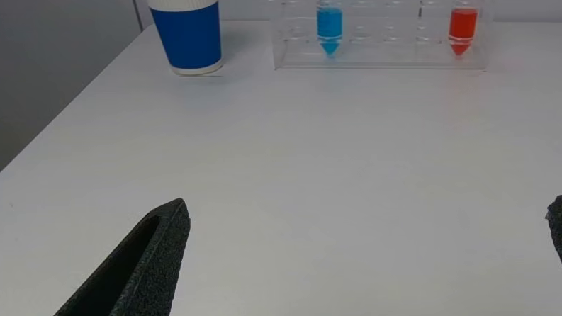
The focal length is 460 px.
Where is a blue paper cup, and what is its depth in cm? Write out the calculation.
Position in the image: (196, 55)
Opposite edges: (155, 25), (218, 21)
Apparent size = sqrt((218 - 155)^2 + (25 - 21)^2) = 63 px
Physical size ≈ 6.4 cm
Distance from the camera = focal length * physical size / apparent size = 460 * 6.4 / 63 = 46.7 cm
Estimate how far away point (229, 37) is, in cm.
59.6
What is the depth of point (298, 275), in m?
0.283
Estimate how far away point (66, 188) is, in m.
0.352
